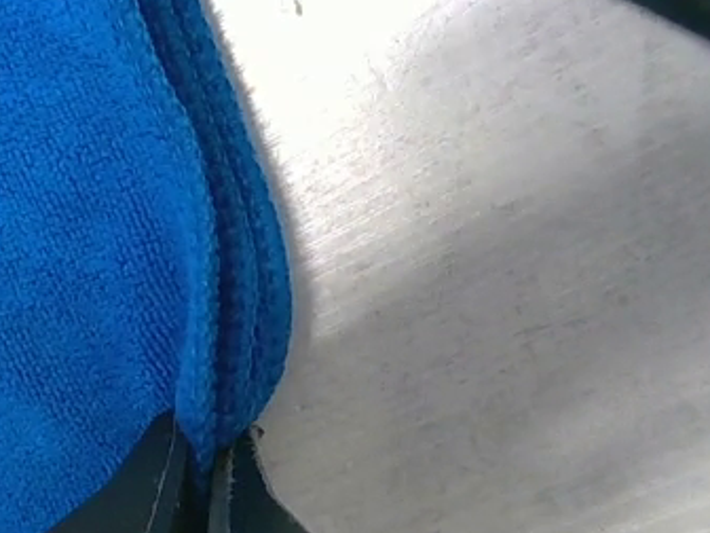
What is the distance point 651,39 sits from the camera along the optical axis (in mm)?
134

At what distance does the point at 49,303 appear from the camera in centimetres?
14.0

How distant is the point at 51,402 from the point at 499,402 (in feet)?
0.261

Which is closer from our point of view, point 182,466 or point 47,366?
point 182,466

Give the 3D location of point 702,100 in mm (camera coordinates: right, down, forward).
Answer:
(51, -24, 136)

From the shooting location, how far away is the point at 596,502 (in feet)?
0.495

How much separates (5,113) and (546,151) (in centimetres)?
8.8

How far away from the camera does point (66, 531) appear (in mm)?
87

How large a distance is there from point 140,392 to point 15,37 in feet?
0.206

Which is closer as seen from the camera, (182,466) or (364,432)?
(182,466)

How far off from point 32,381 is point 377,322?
62 mm

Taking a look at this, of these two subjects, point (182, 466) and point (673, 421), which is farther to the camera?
point (673, 421)

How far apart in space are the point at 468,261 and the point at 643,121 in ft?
0.109

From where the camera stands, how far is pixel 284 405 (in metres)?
0.150

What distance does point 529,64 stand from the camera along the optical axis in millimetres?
136

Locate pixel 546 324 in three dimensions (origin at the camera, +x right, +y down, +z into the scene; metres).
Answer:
(0.031, 0.010, 0.145)

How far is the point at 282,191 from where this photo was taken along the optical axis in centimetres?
14.2

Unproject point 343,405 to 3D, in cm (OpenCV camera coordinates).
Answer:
(-0.2, 2.5, 15.0)

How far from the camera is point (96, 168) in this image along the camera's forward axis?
0.136 meters

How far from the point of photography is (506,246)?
142mm

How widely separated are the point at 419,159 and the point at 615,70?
0.032 m
